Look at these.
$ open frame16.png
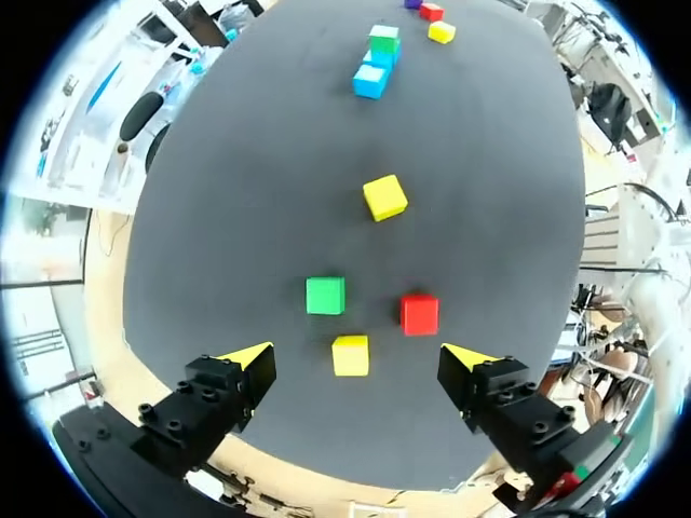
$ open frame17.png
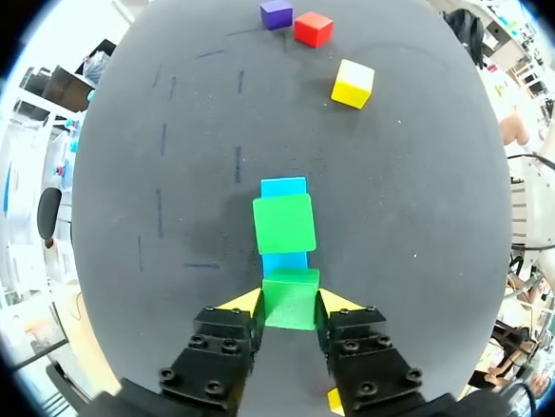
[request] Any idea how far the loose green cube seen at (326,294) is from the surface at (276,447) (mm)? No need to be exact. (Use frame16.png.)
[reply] The direct distance between the loose green cube seen at (326,294) and the surface at (276,447) works out to 250 mm.
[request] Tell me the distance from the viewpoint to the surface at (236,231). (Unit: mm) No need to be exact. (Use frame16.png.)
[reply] The surface at (236,231) has a depth from the camera of 229 mm.
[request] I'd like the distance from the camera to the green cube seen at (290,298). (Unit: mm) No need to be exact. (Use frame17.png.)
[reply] The camera is separated from the green cube seen at (290,298) by 102 mm.
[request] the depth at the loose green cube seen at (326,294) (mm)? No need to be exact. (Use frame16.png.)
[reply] The depth of the loose green cube seen at (326,294) is 191 mm.
